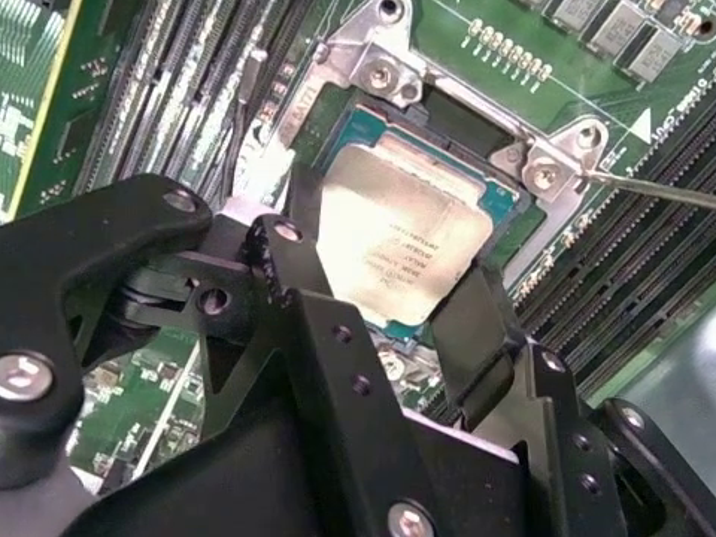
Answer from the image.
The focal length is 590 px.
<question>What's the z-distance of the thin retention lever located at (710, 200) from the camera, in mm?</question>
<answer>roughly 108 millimeters</answer>
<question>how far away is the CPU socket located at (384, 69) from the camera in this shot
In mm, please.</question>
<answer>roughly 132 millimeters</answer>
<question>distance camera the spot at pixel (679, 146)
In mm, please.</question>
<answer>roughly 141 millimeters</answer>
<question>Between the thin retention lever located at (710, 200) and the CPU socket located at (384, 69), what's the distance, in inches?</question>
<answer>roughly 2.8 inches</answer>
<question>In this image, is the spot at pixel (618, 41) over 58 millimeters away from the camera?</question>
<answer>yes</answer>
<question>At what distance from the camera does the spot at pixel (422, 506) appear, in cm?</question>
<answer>roughly 6.6 centimeters</answer>
